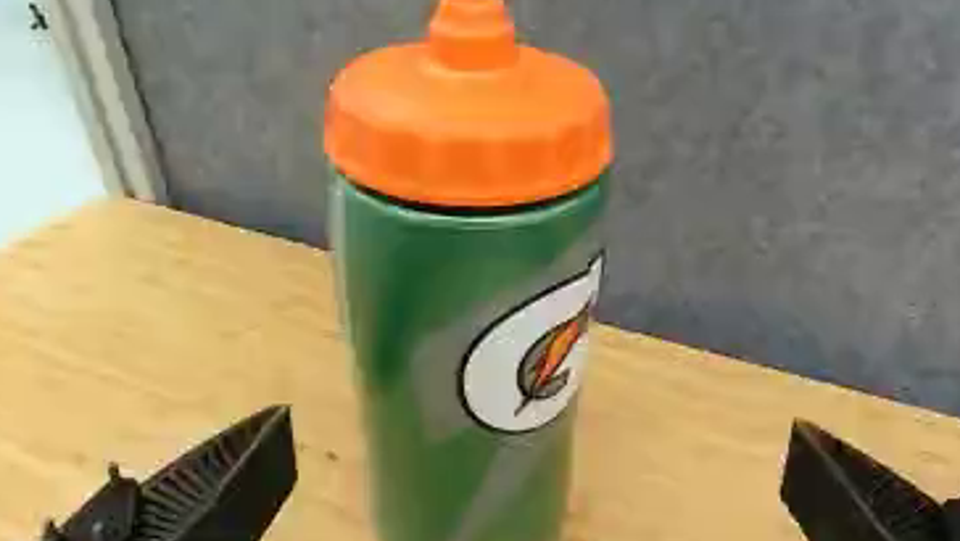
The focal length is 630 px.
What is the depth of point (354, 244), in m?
0.152
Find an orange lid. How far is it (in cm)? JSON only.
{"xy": [468, 130], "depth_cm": 13.3}
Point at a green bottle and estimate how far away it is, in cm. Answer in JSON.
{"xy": [462, 325], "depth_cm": 15.5}
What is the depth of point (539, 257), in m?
0.149
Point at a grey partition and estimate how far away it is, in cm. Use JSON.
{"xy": [855, 19], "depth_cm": 28.8}
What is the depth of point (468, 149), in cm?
13.3
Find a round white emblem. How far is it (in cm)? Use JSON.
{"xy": [531, 344], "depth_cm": 16.4}
